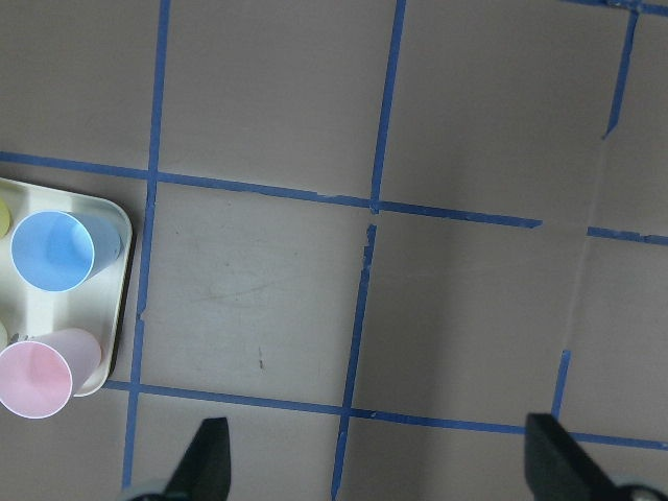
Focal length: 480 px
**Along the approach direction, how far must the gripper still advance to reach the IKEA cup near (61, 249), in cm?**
33.7

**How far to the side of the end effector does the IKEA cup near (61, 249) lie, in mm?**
left 294

